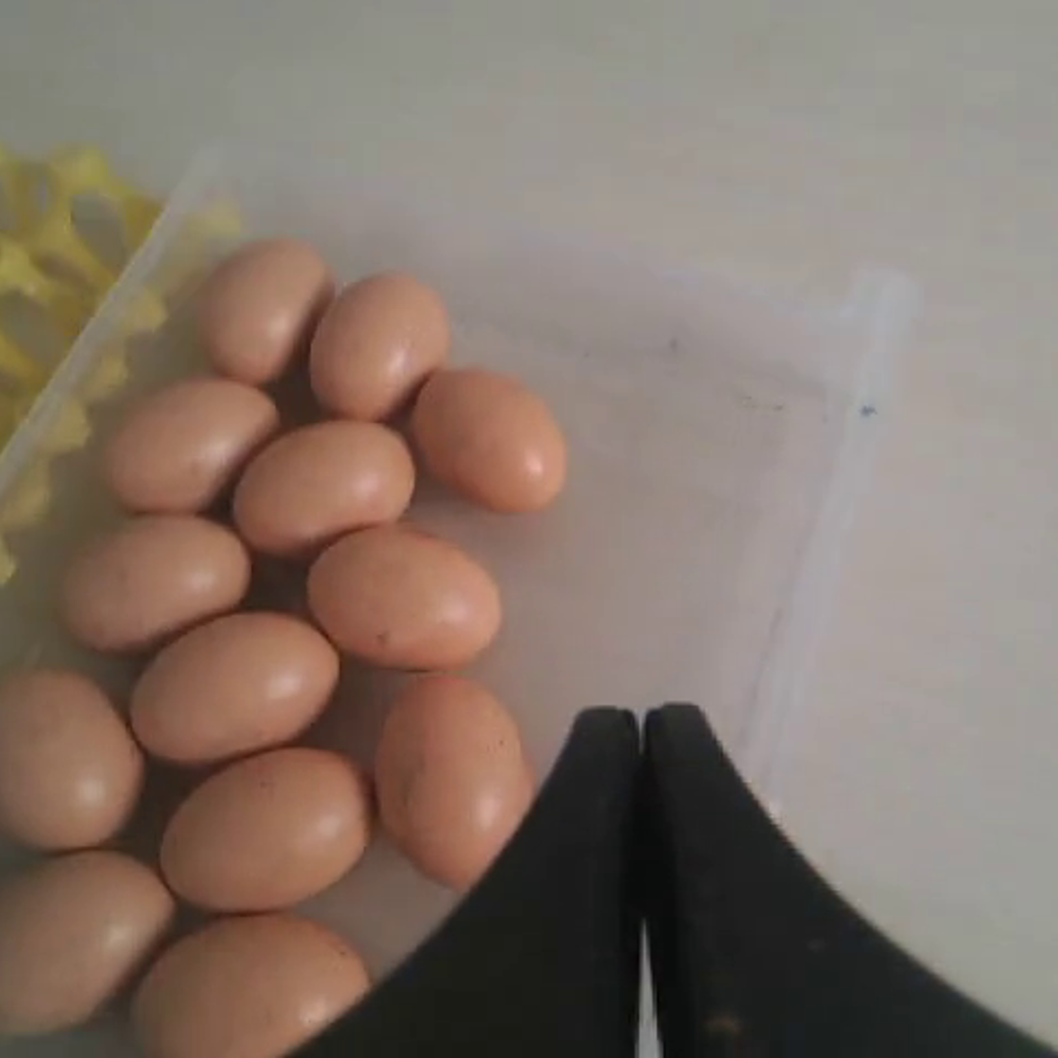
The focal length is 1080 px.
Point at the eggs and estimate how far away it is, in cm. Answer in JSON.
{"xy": [320, 483], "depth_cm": 33.4}
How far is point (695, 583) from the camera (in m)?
0.366
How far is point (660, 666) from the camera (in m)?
0.354
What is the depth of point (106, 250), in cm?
36.4
